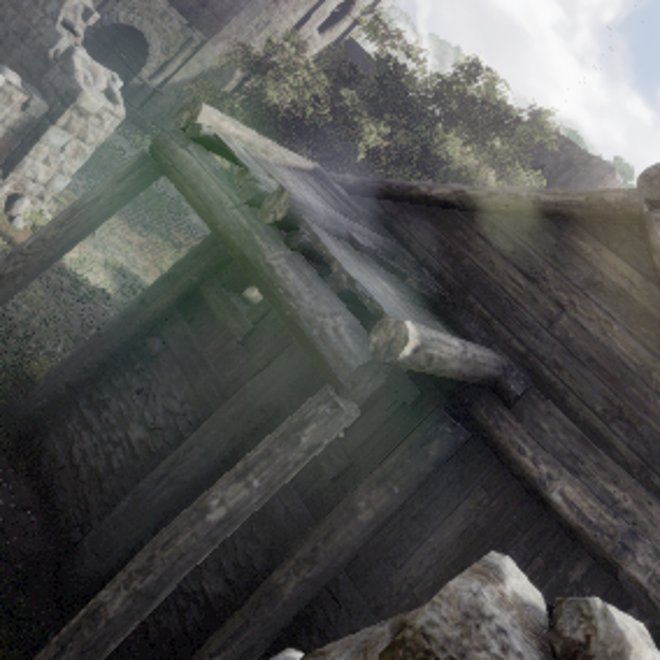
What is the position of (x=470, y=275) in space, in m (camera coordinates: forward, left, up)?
(9.31, -1.82, 0.72)

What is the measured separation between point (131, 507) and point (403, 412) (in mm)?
3561

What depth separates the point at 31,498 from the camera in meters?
11.0

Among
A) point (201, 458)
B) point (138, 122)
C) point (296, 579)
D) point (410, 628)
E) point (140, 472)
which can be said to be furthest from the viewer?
point (138, 122)

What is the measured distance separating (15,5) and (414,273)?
1405 cm

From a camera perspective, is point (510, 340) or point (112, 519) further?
point (112, 519)

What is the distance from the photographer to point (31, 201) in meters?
17.5

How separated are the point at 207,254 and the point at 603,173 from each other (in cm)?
2678

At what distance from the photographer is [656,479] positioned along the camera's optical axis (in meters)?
7.52

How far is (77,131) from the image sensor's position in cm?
1677

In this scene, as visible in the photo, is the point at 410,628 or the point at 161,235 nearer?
the point at 410,628

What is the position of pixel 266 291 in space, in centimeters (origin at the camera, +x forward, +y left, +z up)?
(787, 61, 45)

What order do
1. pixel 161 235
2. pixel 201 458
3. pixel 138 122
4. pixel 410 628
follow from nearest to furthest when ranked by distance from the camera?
pixel 410 628, pixel 201 458, pixel 161 235, pixel 138 122

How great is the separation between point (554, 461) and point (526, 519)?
0.65m

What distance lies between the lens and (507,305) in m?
8.91

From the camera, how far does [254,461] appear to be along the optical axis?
7.12 meters

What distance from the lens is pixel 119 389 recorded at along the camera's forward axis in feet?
37.3

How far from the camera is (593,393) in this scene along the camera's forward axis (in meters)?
8.07

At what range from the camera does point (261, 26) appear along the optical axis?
33.7 metres

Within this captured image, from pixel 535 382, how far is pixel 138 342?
5956 mm

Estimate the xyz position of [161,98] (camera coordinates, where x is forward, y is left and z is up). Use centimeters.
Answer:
(3274, 726, 1031)

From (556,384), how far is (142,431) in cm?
563

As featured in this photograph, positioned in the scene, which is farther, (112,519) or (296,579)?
(112,519)
